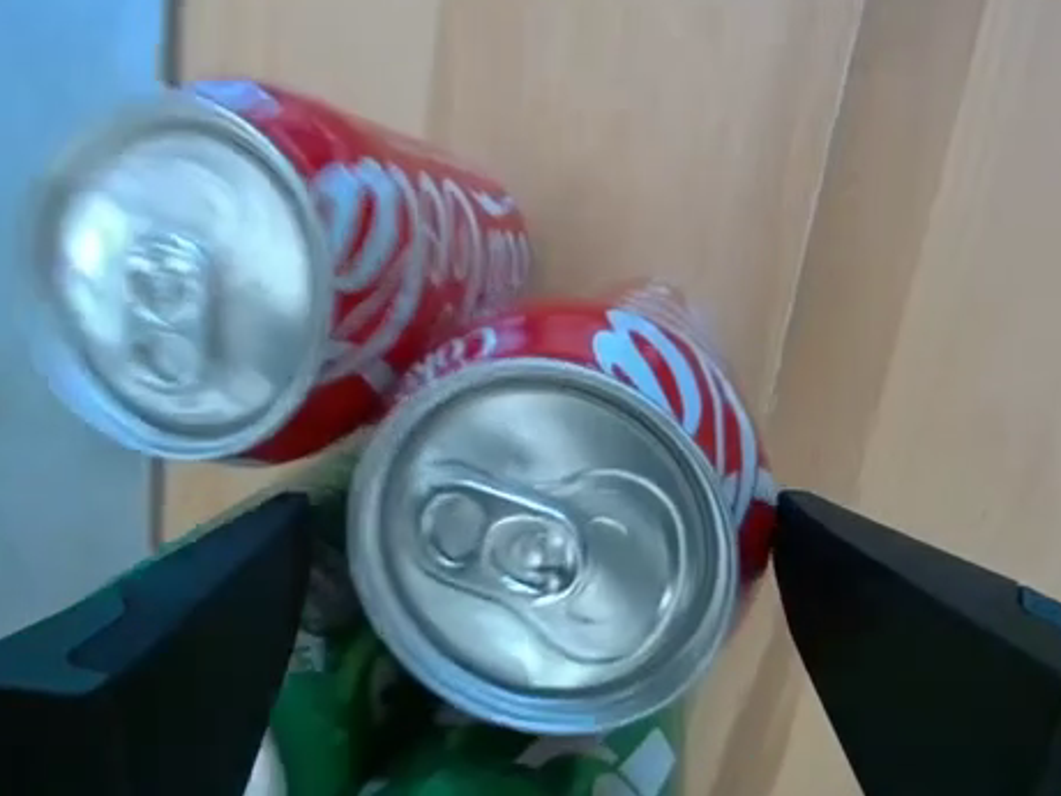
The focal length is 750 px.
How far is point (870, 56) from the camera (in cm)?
22.2
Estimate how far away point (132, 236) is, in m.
0.12
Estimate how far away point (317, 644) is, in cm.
13.7
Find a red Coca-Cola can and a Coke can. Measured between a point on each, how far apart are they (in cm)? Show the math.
Red Coca-Cola can: pixel (266, 243), depth ≈ 10.9 cm
Coke can: pixel (563, 490), depth ≈ 10.2 cm
Gap across the image ≈ 5.5 cm
Depth gap = 10.9 - 10.2 = 0.7 cm
Total distance = √(gap across the image² + depth gap²) = √(5.5² + 0.7²) = 5.5 cm
